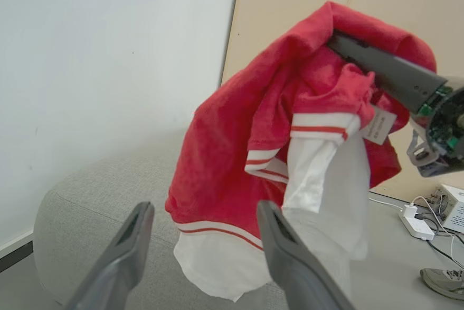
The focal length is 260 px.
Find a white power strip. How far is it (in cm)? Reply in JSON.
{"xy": [415, 227], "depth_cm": 110.4}
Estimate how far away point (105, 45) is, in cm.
72.7
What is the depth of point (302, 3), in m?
1.22
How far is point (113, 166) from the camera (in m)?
0.51
